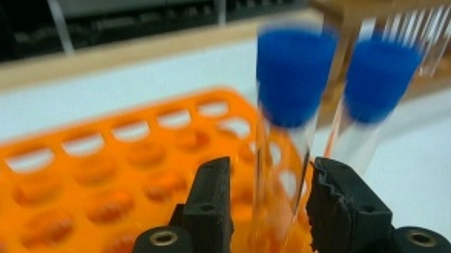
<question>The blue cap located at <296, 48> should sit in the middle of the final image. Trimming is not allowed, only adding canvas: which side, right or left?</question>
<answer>right</answer>
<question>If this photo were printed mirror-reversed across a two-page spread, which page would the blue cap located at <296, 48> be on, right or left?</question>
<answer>left</answer>
